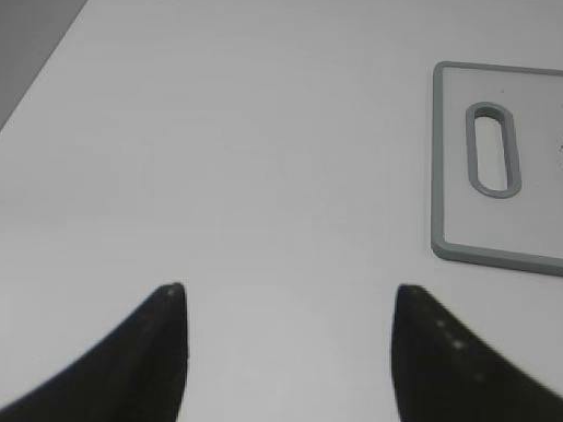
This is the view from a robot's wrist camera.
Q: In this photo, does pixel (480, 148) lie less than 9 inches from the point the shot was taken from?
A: nope
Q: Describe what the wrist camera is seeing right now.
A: A mostly bare white surface with a grey-rimmed board that has a slot-shaped opening at the right edge, and two dark blurry gripper fingers at the bottom.
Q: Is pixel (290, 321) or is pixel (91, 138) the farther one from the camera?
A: pixel (91, 138)
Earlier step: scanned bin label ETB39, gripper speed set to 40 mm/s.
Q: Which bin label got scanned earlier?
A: Bin label ETB39
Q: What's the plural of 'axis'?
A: The plural of 'axis' is 'axes'.
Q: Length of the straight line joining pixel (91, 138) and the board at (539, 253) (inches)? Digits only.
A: 15.1
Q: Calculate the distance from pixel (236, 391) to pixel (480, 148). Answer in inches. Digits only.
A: 11.1
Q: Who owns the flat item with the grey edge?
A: The photo can't tell me who owns it.
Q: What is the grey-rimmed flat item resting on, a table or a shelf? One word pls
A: Table
